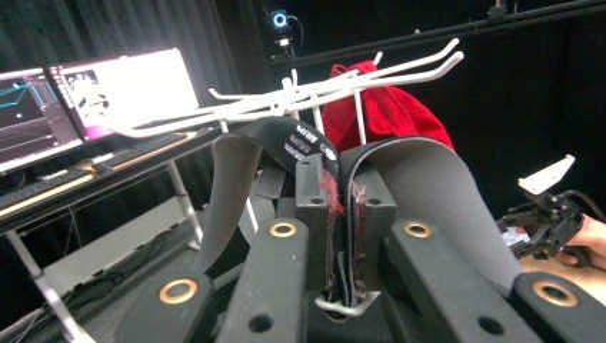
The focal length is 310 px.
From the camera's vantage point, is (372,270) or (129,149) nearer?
(372,270)

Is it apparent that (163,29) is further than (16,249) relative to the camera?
Yes

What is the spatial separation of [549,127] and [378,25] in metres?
0.77

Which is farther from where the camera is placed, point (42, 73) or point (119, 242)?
point (119, 242)

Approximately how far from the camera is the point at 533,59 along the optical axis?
109.4cm

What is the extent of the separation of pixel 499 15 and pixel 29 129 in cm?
181.9

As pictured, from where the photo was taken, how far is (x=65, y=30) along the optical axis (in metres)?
1.72

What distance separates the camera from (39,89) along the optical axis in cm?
128.9

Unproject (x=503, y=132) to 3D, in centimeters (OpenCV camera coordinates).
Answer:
(79.3, -15.8, 121.9)

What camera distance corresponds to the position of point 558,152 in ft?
3.77

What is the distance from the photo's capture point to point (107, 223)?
1.90 meters

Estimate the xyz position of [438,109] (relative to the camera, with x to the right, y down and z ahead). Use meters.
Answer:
(0.574, -0.268, 1.319)

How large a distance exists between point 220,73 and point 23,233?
67.23 inches

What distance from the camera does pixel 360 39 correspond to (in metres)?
1.38

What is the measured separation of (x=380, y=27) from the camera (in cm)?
131.4

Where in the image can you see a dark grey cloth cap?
[420,177]

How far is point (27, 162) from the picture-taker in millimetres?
1255

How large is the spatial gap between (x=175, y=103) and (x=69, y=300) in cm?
127.2
